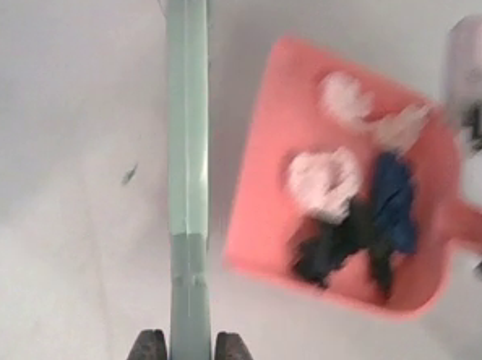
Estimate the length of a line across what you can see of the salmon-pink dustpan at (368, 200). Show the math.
Real size ≈ 13.5 cm
Edges: (336, 302), (406, 87)
Size in pixels = √((406 − 336)² + (302 − 87)²) = 226 px
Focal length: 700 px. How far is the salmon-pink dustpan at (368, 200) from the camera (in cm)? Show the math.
Distance = focal length × real size ÷ size in pixels = 700 × 13.5 ÷ 226 = 41.8 cm
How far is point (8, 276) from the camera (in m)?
0.380
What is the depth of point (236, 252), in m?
0.404
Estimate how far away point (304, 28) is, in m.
0.468
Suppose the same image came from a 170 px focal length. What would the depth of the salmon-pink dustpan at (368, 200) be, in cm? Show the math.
Distance = focal length × real size ÷ size in pixels = 170 × 13.5 ÷ 226 = 10.2 cm
